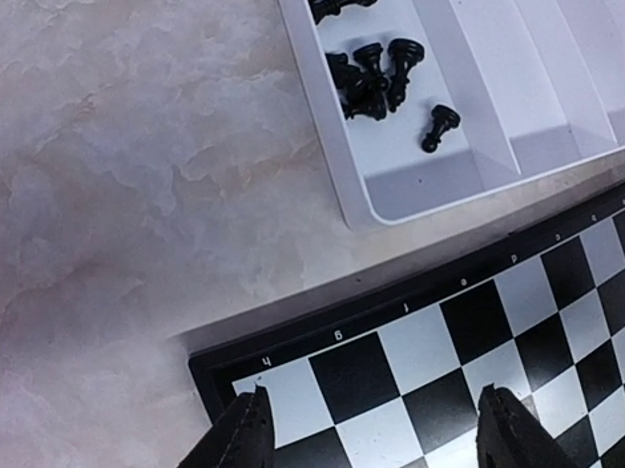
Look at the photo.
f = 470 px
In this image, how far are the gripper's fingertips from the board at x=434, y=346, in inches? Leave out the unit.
4.4
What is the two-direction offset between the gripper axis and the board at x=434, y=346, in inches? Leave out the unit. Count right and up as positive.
[1.1, -2.6]
